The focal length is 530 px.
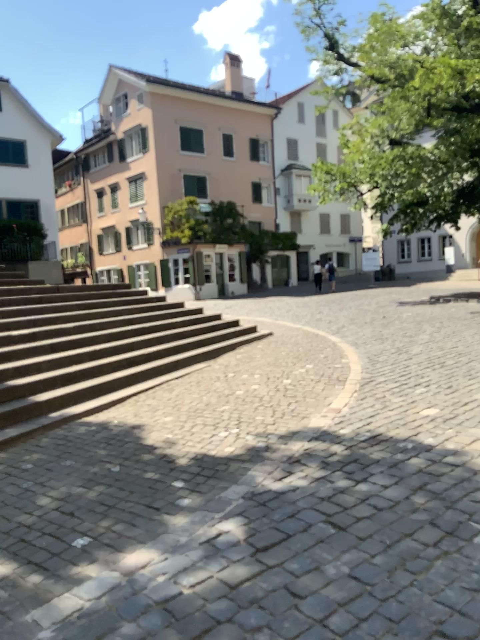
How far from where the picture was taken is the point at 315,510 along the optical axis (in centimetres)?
322

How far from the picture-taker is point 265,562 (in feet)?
8.76

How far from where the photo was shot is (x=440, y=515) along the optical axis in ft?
9.98

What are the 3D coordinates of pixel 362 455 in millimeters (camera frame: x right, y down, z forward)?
(935, 1053, 4070)

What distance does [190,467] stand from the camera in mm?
4020

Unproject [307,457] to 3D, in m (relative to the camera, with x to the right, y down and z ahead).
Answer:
(0.51, 1.08, 4.09)

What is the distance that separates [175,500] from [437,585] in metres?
1.73

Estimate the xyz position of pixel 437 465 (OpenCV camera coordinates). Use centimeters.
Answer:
(140, 105, 378)

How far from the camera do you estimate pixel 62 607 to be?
2.42 metres

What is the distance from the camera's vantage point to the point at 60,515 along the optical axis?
3340 mm

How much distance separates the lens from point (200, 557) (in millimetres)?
2773

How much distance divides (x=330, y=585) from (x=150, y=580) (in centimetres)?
88

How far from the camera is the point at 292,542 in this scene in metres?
2.85

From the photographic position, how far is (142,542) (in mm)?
2969
